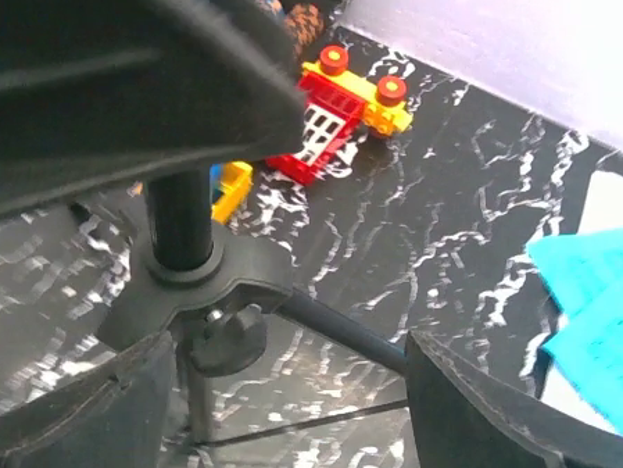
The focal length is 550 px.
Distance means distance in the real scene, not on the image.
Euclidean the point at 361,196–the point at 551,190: 19.8 cm.
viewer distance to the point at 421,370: 13.1 cm.
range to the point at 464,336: 44.6 cm.
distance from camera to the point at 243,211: 48.9 cm.
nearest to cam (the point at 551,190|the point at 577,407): The point at 577,407.
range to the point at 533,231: 52.2 cm.
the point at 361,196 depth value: 51.8 cm.
